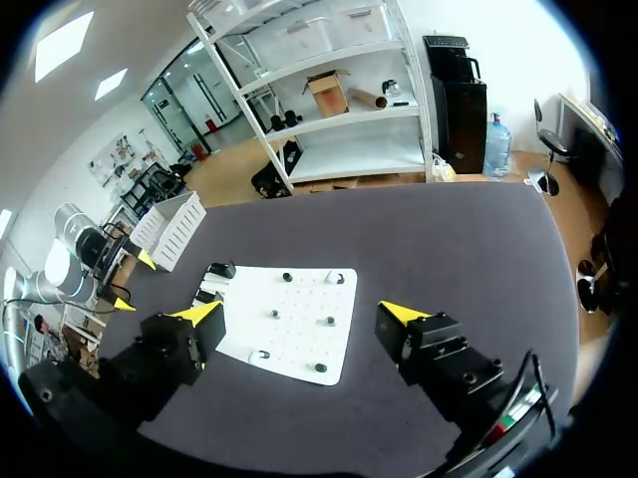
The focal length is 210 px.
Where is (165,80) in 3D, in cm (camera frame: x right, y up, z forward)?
(-281.3, 305.3, 265.2)

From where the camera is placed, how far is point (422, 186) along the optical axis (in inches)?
13.38

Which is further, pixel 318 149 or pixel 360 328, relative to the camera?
pixel 318 149

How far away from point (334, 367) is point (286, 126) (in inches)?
59.01

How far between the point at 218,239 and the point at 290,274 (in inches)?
9.53

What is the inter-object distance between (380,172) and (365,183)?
0.561ft

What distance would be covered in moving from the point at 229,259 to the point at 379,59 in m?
1.614

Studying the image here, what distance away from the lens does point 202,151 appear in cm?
380.9

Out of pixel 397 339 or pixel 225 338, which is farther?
pixel 225 338

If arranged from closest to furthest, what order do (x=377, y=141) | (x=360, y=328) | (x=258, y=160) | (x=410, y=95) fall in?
1. (x=360, y=328)
2. (x=410, y=95)
3. (x=377, y=141)
4. (x=258, y=160)

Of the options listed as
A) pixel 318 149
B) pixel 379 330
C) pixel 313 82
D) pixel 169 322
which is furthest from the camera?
pixel 318 149

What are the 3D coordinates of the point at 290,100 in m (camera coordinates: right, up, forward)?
(-0.135, 1.113, 1.518)

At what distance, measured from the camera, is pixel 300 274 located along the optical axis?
31.4 centimetres

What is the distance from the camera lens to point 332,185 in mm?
1614

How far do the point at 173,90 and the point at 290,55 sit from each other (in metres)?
3.371

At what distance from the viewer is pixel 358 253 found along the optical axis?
30.6 centimetres

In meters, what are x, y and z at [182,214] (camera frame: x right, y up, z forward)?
(-0.336, 0.048, 0.502)

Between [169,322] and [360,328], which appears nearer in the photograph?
[169,322]

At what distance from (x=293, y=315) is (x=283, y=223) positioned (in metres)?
0.195

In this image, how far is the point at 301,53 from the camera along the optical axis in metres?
1.175

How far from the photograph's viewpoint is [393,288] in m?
0.250

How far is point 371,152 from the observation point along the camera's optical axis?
5.007 feet

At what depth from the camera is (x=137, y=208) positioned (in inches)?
110.36
